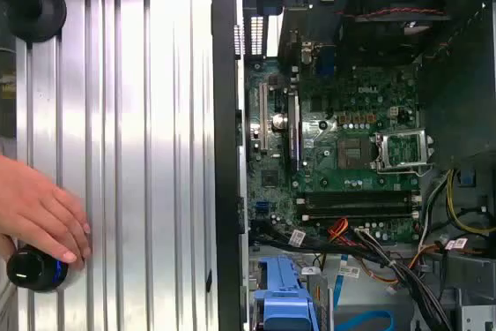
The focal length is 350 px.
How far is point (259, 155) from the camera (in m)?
0.453
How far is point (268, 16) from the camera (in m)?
0.357
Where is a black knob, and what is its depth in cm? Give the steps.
Location: (37, 269)
Edge pixels: (29, 290), (47, 254)
Size in pixels = sqrt((47 - 29)^2 + (290 - 254)^2) = 40 px
Physical size ≈ 4.7 cm
Depth = focal length * physical size / size in pixels = 350 * 4.7 / 40 = 41.1 cm
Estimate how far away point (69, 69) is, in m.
0.470
